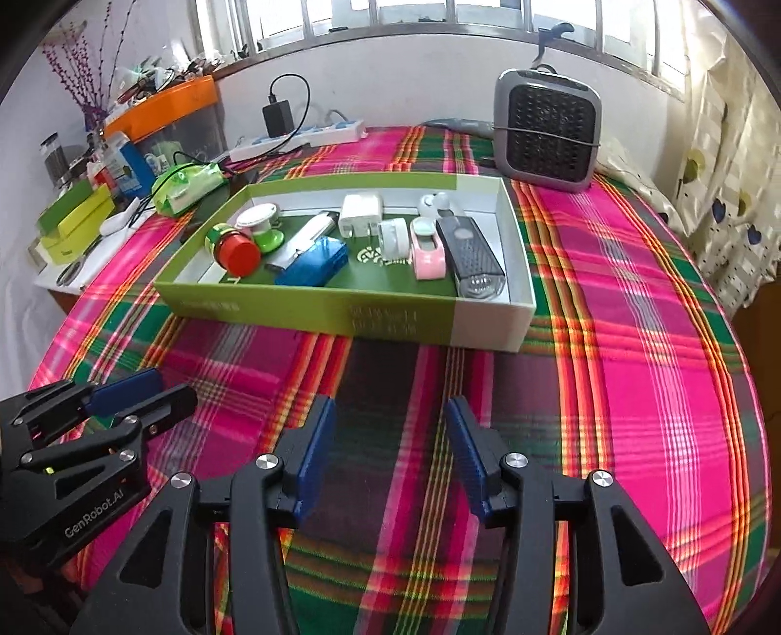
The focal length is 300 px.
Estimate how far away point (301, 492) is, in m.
0.068
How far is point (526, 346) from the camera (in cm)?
15.0
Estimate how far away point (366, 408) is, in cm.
13.8
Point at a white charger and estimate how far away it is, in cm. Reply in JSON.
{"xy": [361, 210], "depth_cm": 21.2}
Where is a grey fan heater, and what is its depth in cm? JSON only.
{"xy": [546, 115], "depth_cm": 21.0}
